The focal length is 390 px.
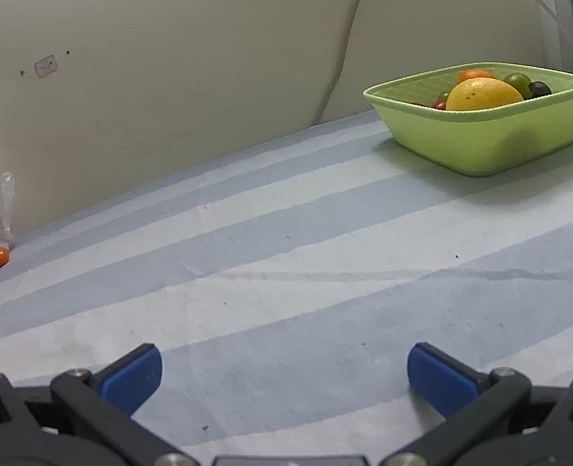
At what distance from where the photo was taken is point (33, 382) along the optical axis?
20.9 centimetres

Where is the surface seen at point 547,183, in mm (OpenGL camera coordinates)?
(183, 38, -233)

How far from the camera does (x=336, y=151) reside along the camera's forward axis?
390mm

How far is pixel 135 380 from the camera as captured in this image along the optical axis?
11.3cm

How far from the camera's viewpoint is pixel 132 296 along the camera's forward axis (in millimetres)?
262

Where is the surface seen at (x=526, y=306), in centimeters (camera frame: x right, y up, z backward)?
(11.2, -3.3, -15.8)

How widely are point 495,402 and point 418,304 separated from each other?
0.112m

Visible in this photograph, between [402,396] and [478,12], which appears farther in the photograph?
[478,12]

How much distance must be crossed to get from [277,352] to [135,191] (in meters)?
0.395

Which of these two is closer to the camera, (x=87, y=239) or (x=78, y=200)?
(x=87, y=239)

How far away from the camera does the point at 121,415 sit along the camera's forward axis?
7.2 centimetres

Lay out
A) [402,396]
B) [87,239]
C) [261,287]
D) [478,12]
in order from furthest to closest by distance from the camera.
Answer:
[478,12]
[87,239]
[261,287]
[402,396]

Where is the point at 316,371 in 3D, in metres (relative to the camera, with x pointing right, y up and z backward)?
(0.013, -0.061, -0.167)

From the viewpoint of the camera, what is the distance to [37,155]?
48.8 cm

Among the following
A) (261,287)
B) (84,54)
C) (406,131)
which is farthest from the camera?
(84,54)

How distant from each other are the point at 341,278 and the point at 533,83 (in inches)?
10.32

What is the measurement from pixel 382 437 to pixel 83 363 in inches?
7.24

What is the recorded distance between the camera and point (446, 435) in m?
0.062

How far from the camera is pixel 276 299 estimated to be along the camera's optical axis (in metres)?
0.217

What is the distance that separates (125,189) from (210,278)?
0.352 m

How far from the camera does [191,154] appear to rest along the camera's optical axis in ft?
1.753

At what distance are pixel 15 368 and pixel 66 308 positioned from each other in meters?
0.066

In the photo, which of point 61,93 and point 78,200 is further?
point 78,200
